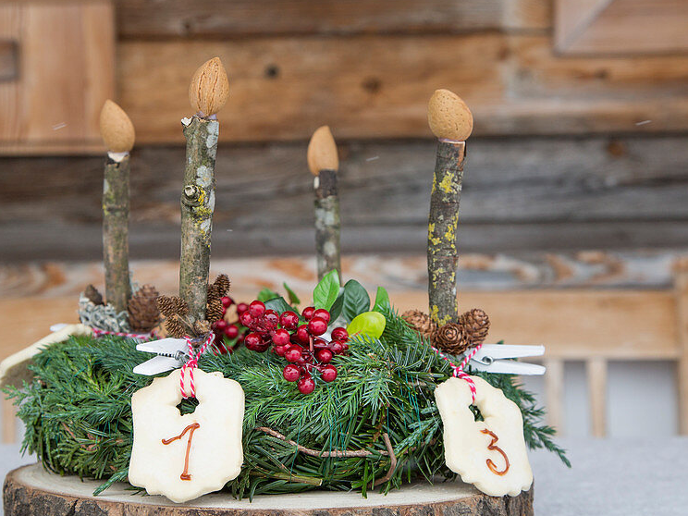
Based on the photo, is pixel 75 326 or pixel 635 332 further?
pixel 635 332

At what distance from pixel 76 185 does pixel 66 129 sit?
0.12 meters

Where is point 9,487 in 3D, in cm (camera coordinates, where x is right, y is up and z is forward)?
(-29, -20, 74)

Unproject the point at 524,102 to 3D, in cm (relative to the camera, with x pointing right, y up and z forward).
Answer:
(34, 29, 166)

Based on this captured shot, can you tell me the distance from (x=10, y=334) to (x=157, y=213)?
0.36 metres

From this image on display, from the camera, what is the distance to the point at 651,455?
1304mm

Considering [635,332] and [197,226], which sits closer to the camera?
[197,226]

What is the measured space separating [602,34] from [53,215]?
1.09 meters

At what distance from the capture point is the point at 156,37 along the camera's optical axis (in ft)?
5.31

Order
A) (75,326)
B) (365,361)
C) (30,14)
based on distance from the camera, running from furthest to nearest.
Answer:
(30,14) → (75,326) → (365,361)

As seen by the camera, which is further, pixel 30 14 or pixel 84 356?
pixel 30 14

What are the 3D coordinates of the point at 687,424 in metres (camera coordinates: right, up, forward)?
(0.66, -0.32, 1.71)

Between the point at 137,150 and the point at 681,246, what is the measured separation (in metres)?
1.07

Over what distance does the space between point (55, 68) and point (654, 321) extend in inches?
47.9

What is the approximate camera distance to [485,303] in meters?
1.63

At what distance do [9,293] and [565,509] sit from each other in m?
1.13

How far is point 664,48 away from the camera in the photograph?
5.48 ft

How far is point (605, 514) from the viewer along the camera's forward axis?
0.94m

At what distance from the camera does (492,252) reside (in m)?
1.71

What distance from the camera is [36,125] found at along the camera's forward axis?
1576 mm

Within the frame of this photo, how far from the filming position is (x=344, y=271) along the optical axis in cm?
169

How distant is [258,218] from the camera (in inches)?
66.4

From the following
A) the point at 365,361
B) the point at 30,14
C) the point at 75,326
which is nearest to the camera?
the point at 365,361
